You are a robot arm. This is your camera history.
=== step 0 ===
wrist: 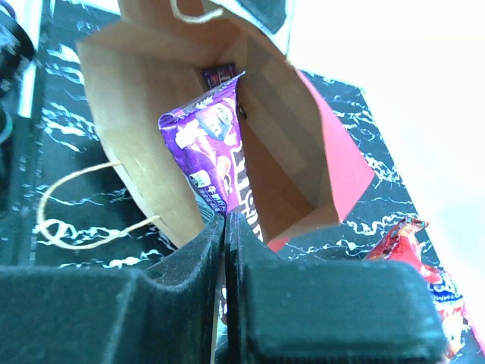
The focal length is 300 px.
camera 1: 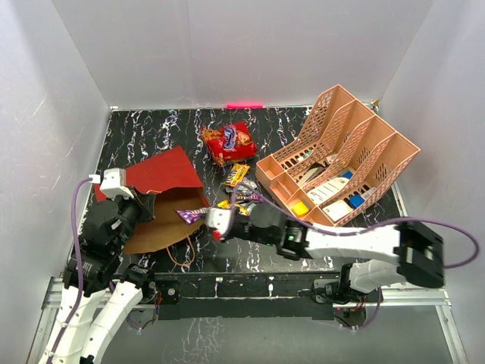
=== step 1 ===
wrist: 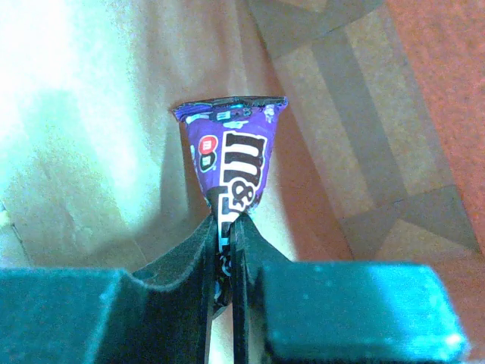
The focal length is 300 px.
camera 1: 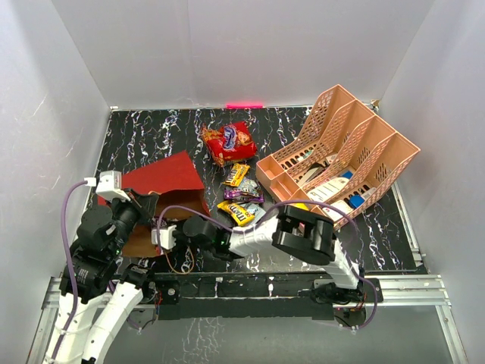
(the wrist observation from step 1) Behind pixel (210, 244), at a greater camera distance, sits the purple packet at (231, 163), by 2.7 centimetres.
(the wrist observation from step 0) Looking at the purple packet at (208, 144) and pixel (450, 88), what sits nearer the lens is the purple packet at (208, 144).
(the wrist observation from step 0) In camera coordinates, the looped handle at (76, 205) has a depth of 32.0 centimetres.
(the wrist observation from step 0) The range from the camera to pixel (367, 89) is 80.4 centimetres.
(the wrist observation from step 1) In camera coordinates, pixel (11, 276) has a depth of 3.3 centimetres.
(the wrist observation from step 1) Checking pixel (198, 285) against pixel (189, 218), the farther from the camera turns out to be pixel (189, 218).
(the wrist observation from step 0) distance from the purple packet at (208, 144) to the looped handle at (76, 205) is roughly 25.5 centimetres
